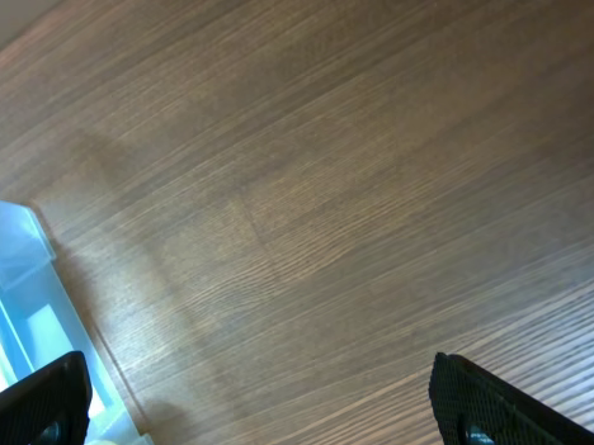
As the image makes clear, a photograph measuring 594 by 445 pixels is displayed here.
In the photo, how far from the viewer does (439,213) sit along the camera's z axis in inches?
14.59

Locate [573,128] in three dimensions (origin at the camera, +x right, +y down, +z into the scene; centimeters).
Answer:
(23.2, -7.9, 36.0)

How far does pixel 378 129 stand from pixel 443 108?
2.31 inches

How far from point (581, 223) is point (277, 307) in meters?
0.269

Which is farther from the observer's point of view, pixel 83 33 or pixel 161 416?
pixel 83 33

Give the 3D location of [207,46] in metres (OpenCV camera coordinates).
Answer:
(-0.089, -0.176, 0.403)

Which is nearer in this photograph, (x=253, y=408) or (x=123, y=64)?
(x=253, y=408)

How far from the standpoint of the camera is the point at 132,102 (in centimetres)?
41.1

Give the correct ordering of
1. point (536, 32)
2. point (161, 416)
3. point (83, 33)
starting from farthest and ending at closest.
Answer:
1. point (83, 33)
2. point (161, 416)
3. point (536, 32)

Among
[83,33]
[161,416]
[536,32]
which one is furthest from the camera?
[83,33]

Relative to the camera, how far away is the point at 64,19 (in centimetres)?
42.5

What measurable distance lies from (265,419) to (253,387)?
1.22 inches

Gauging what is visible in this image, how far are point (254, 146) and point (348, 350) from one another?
20.9 centimetres

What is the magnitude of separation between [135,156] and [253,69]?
0.147 m

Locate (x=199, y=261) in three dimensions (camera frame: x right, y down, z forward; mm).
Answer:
(-95, 38, 396)

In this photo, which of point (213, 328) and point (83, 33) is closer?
point (213, 328)

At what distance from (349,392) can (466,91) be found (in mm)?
287

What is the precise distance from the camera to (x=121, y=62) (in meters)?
0.414

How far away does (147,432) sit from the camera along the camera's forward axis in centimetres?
39.7

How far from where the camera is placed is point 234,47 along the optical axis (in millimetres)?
400

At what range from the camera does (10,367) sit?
0.284 metres

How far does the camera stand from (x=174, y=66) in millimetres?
407

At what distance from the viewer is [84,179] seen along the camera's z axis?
0.415 m
